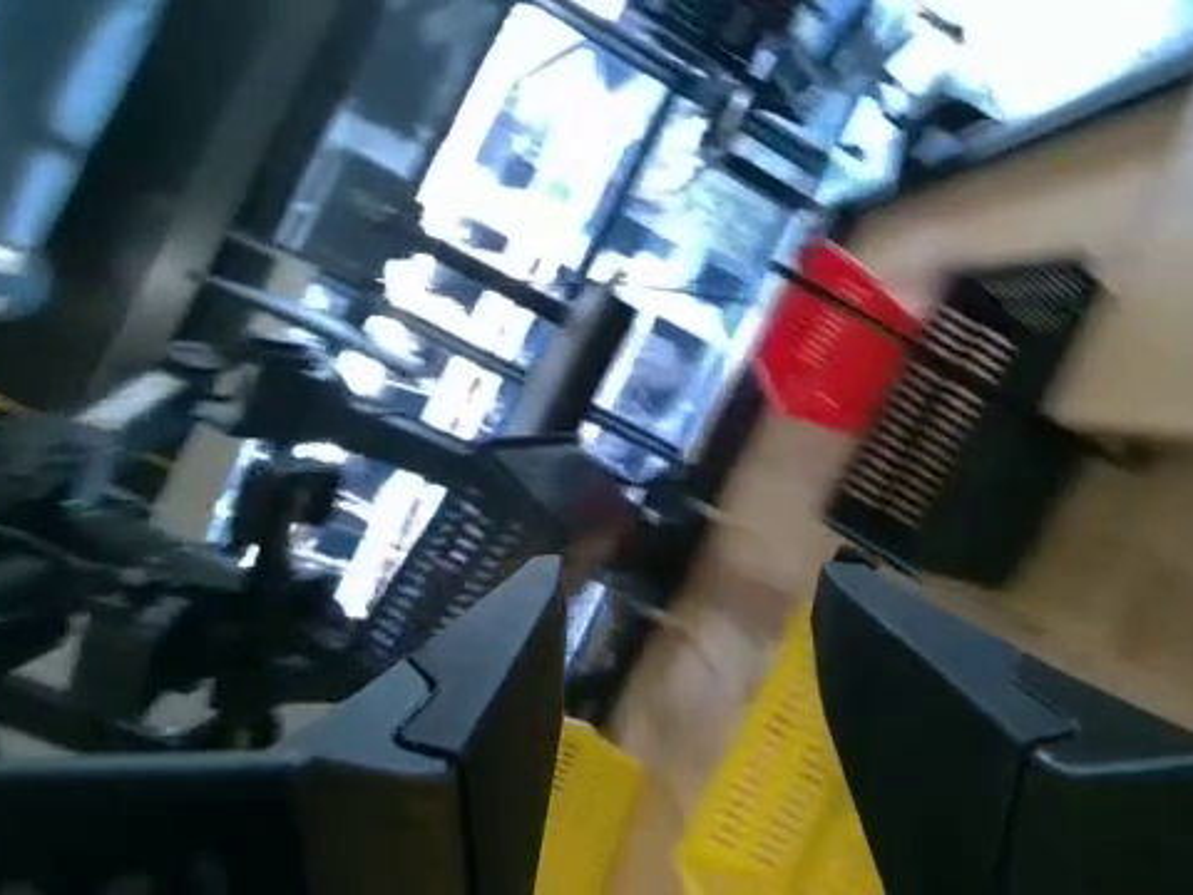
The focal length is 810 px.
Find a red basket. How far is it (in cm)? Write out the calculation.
Pixel: (828, 359)
Endpoints: (802, 415), (868, 273)
Apparent size = √((868 - 802)² + (415 - 273)²) = 157 px
Physical size ≈ 11.2 cm
Distance from the camera = focal length · physical size / apparent size = 810 · 11.2 / 157 = 57.8 cm
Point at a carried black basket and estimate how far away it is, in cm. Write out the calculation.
Pixel: (960, 471)
Endpoints: (905, 567), (1076, 264)
Apparent size = √((1076 - 905)² + (567 - 264)²) = 348 px
Physical size ≈ 15.2 cm
Distance from the camera = focal length · physical size / apparent size = 810 · 15.2 / 348 = 35.4 cm
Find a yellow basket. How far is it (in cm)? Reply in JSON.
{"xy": [771, 844], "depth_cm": 41.2}
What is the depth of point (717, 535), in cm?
73.9
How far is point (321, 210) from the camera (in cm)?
332.2
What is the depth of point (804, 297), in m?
0.669
